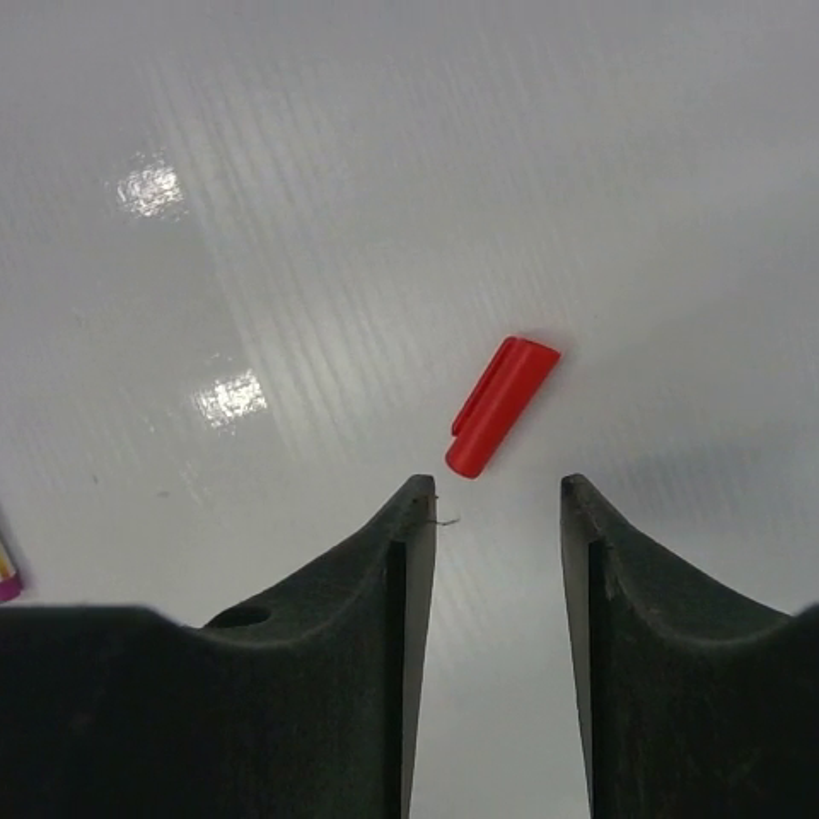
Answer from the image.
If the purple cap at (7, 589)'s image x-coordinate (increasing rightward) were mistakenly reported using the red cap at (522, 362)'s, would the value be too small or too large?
too large
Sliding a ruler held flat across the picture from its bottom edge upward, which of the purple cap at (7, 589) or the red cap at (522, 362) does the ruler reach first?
the purple cap
